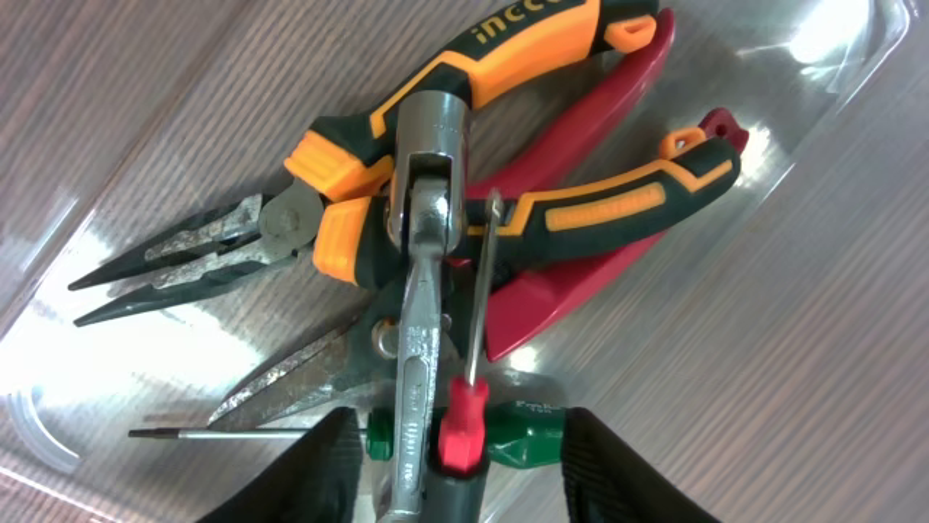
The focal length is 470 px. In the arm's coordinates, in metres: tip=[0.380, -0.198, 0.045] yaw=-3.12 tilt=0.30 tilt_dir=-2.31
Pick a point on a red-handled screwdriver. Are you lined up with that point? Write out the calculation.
Red-handled screwdriver: pixel (462, 430)
Spot straight below the gripper: (444, 381)
Gap right in the image ≈ 0.006 m
Gap up in the image ≈ -0.015 m
Image right, in the arm's axes = (cos(yaw), sin(yaw)) = (cos(-3.12), sin(-3.12)) = (-1.000, -0.022)
Image up, in the arm's axes = (-sin(yaw), cos(yaw)) = (0.022, -1.000)
Move = gap right × image right + gap up × image up = 0.006 × (-1.000, -0.022) + (-0.015) × (0.022, -1.000) = (-0.006, 0.015) m
Goal = tip + move = (0.380, -0.198) + (-0.006, 0.015) = (0.374, -0.183) m
Length of the move = √((-0.006)² + 0.015²) = 0.016 m
Lined up (within 0.02 m)? 0.016 < 0.02, so yes
